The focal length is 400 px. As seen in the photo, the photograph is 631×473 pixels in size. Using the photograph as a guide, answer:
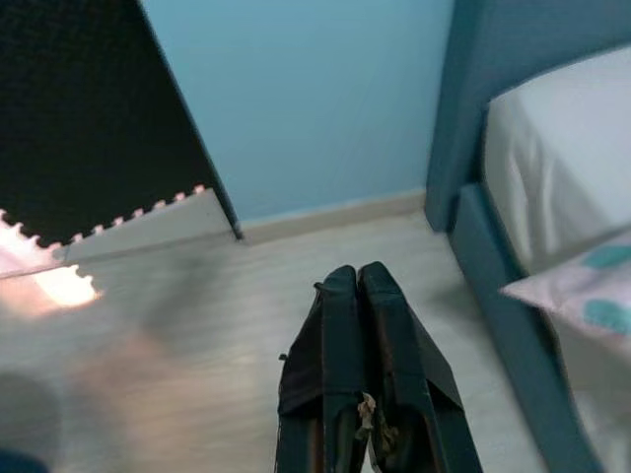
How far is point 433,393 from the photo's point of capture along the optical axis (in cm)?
6.5

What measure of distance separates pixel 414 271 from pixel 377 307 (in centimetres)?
78.5

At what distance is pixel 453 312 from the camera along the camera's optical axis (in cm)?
78.0

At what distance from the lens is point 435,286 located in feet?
2.67

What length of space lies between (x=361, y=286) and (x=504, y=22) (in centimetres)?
53.8

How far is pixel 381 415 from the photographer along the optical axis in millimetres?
64

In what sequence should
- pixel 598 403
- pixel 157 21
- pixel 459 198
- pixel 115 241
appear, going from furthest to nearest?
1. pixel 115 241
2. pixel 459 198
3. pixel 157 21
4. pixel 598 403

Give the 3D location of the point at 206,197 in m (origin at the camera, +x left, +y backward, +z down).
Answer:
(0.269, -0.986, -0.089)

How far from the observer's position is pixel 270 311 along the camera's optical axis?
80.8cm

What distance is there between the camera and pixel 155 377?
0.76 meters

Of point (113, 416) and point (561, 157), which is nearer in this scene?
point (561, 157)

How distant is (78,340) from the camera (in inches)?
32.03

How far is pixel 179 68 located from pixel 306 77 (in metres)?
0.18

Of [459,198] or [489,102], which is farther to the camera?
[459,198]

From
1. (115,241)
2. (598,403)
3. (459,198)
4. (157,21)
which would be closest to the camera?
(598,403)

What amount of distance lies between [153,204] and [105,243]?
142 mm

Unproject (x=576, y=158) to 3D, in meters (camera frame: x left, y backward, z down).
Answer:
(-0.289, -0.462, -0.086)

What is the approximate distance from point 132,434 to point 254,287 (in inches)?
13.20

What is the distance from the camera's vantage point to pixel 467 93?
57.6cm

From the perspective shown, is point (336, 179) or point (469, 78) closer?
point (469, 78)

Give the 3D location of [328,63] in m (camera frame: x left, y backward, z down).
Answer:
(-0.015, -0.602, -0.252)

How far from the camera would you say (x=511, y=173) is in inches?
20.54

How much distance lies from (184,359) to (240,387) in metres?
0.12
